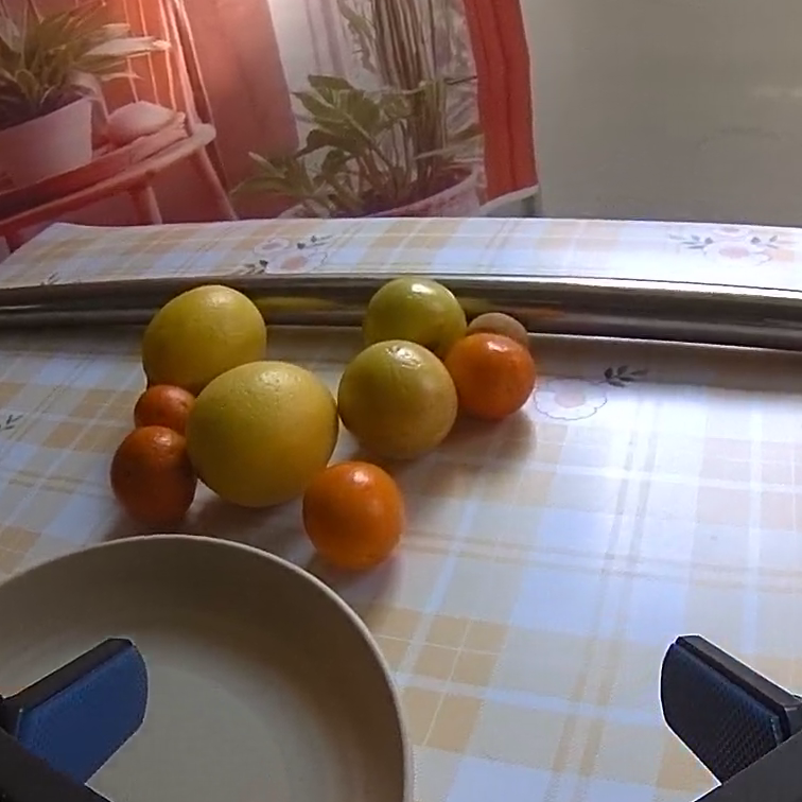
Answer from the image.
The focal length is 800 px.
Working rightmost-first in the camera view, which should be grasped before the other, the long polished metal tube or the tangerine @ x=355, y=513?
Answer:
The long polished metal tube
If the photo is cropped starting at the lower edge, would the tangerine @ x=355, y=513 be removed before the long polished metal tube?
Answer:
Yes
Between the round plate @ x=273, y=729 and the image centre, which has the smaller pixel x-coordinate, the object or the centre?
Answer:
The object
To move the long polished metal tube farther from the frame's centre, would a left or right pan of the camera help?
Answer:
Left
